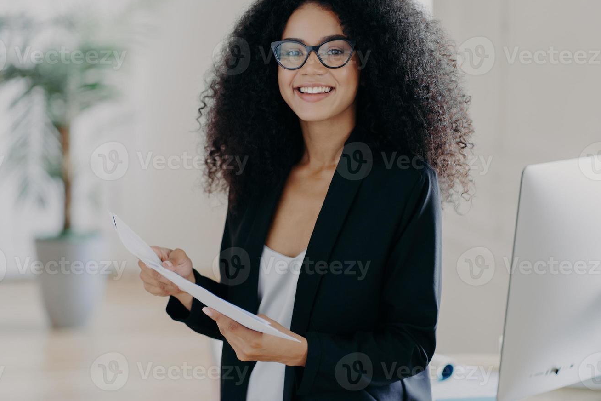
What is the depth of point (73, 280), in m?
4.910
